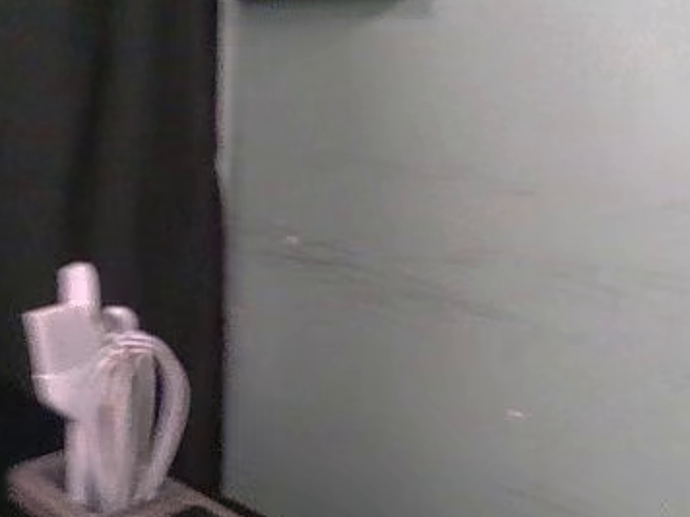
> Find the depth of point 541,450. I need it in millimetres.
Approximately 819 millimetres.
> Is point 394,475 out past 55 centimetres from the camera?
Yep.
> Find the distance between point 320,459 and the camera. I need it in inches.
Approximately 39.2 inches.
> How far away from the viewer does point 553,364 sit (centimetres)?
Approximately 80.1 centimetres.
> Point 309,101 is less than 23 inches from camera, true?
Nope.
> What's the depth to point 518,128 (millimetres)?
Approximately 793 millimetres.
